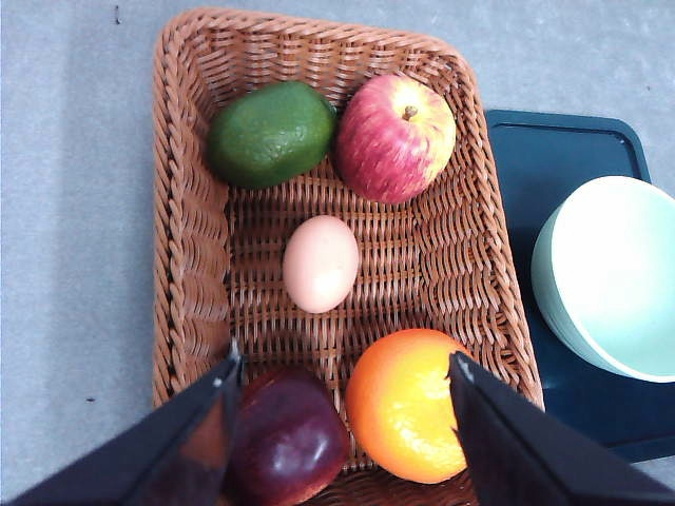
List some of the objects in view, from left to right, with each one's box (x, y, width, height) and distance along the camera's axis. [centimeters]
brown wicker basket: [153, 8, 389, 498], 31.5 cm
green avocado: [207, 81, 129, 108], 26.4 cm
red apple: [224, 367, 126, 139], 21.6 cm
red apple: [334, 75, 122, 128], 26.7 cm
orange fruit: [346, 329, 123, 155], 23.7 cm
dark blue tray: [486, 111, 189, 351], 39.4 cm
light green bowl: [532, 176, 143, 207], 37.5 cm

